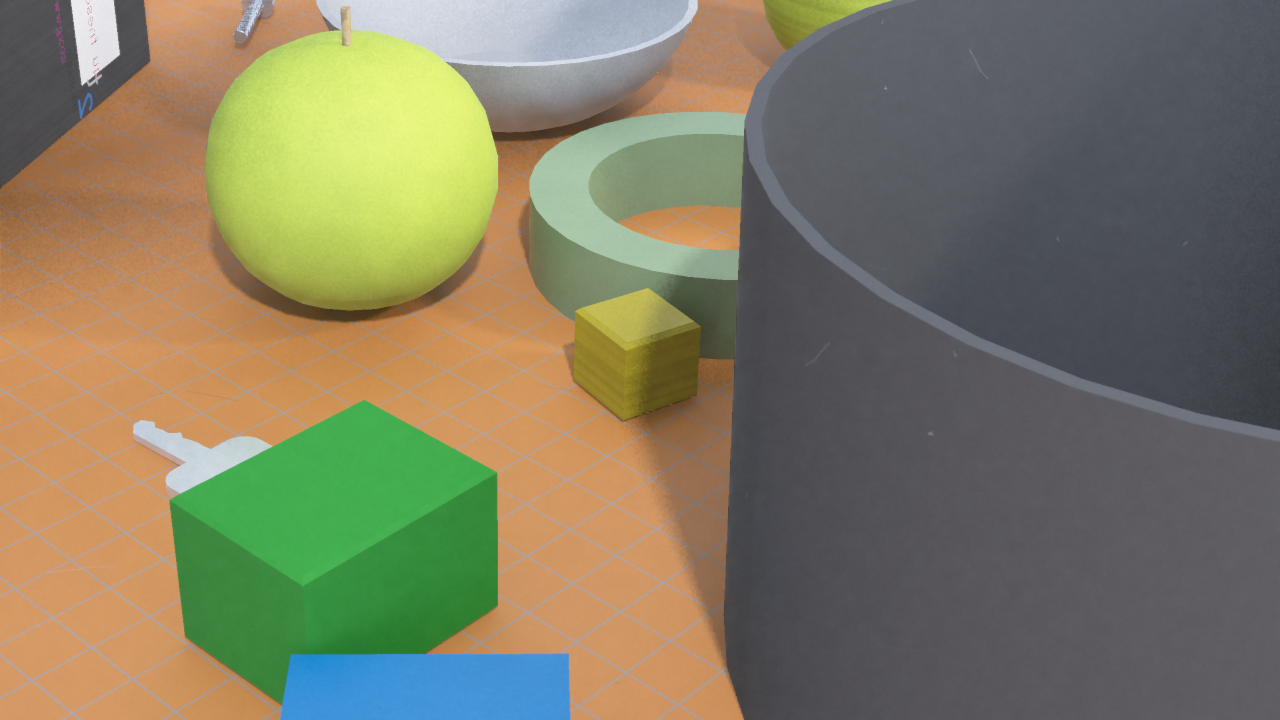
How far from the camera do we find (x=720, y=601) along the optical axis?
0.40 m

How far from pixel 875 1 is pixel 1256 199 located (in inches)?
8.17

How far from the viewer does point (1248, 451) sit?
25.4cm

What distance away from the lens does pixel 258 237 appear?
47.2 centimetres

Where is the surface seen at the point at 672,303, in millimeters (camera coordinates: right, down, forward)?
(9, -15, 484)

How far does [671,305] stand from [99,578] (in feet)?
0.51

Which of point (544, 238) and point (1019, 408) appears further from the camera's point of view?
point (544, 238)

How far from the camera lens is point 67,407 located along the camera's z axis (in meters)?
0.46

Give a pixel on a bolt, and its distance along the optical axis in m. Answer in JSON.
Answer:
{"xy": [251, 17], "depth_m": 0.672}

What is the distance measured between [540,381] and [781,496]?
15.8 centimetres

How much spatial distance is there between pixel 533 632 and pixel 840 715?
8.6 centimetres

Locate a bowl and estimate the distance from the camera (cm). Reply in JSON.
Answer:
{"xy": [535, 39], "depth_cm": 66.4}

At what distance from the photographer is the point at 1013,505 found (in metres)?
0.28

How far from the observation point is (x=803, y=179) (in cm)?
38.8

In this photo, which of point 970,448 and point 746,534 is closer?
point 970,448

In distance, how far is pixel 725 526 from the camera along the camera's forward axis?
42.6cm

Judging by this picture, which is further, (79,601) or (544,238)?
(544,238)

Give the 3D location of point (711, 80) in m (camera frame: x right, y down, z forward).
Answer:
(0.025, -0.099, 0.657)

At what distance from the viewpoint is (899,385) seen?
0.939 ft
